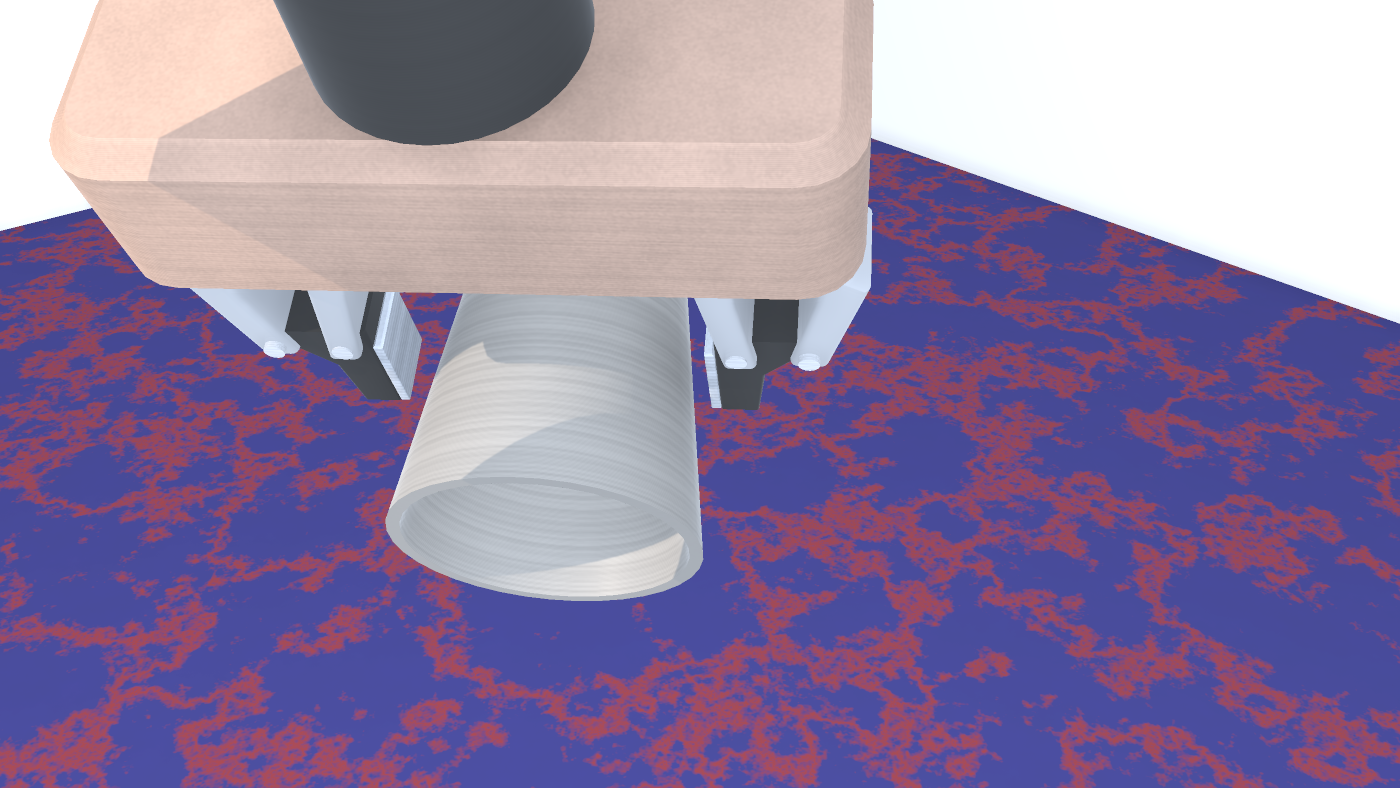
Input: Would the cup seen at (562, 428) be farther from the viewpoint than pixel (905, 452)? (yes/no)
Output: No
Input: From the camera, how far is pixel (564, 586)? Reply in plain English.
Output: It's roughly 334 millimeters from the lens.
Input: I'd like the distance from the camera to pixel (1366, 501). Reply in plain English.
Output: 2274 millimeters.
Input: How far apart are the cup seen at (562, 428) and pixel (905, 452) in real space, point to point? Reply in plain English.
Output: Straight line: 2144 millimeters.
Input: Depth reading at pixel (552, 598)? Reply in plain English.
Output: That's 335 millimeters.
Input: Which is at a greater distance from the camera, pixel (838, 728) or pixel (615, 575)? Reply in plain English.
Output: Pixel (838, 728) is the farther one.
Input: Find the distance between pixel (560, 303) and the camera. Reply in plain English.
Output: The depth is 301 millimeters.
